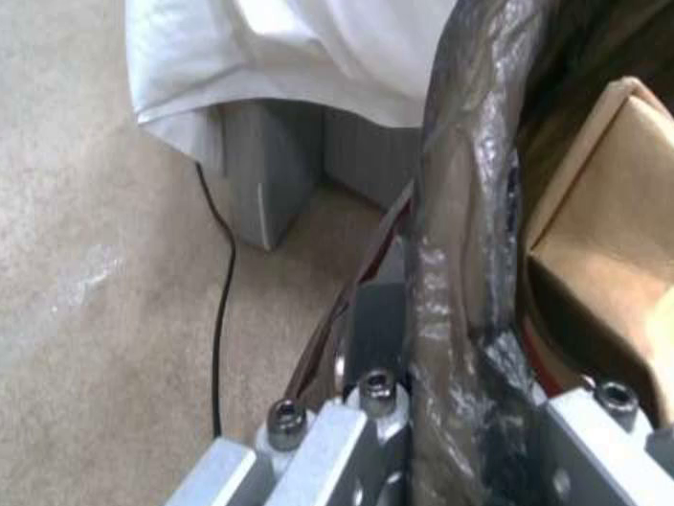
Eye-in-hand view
how much farther the bed at pixel <303, 12> is than the point at <493, 113> (millimeters) ... 256
3D distance between the trash bin at pixel <464, 223> and the point at <168, 436> (millimeters) ... 415
the trash bin at pixel <464, 223> range from camera (millimeters) ... 102
sensor-to-point at <168, 436> distance (millimeters) ... 449
distance camera to the point at <289, 12> (millimeters) ... 365
direct distance the point at <78, 60>–the bed at pixel <303, 12> (millimeters) ... 573
